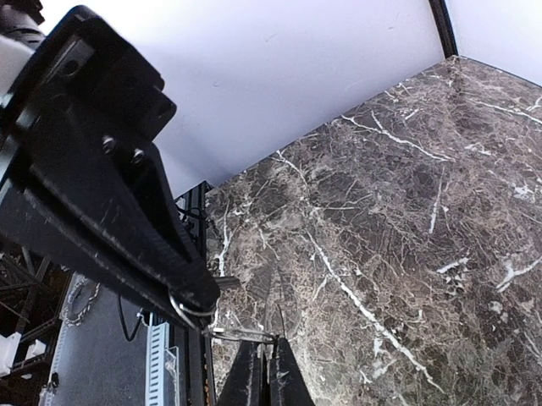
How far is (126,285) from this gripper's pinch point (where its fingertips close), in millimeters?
52

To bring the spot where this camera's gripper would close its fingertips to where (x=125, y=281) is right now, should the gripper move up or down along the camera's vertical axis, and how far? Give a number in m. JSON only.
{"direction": "up", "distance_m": 0.029}

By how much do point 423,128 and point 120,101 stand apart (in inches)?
18.77

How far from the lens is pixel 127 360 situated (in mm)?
406

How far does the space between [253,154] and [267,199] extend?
0.19 meters

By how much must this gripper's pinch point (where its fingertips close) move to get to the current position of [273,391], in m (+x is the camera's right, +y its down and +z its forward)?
(0.002, -0.005, -0.031)

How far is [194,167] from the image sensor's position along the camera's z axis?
2.182 ft

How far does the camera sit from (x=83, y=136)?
0.07 metres

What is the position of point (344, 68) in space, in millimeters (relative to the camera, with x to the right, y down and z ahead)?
(182, -305, 586)

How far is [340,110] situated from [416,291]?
483mm

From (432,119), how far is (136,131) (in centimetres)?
49.0

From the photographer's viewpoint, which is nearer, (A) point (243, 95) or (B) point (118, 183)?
(B) point (118, 183)

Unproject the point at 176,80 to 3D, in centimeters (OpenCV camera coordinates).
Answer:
(-17.9, -25.5, 54.7)

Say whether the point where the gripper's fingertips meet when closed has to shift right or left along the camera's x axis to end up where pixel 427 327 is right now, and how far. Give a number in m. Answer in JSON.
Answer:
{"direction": "right", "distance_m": 0.165}

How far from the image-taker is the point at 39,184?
2.89 inches

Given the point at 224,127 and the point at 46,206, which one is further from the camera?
the point at 224,127

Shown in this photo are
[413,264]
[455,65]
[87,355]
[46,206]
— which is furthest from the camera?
[455,65]

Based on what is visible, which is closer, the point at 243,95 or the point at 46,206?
the point at 46,206

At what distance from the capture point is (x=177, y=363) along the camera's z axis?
0.36m

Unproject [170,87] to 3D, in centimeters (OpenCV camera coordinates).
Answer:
(-19.2, -24.3, 55.2)

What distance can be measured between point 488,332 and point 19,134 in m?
0.35

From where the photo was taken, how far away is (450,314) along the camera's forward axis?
236mm

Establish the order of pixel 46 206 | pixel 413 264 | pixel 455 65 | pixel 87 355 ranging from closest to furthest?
pixel 46 206 < pixel 413 264 < pixel 87 355 < pixel 455 65

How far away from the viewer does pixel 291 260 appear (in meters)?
0.40

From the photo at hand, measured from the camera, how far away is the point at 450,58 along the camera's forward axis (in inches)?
21.10

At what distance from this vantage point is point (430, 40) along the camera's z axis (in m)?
0.56

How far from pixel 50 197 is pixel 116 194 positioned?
0.03 metres
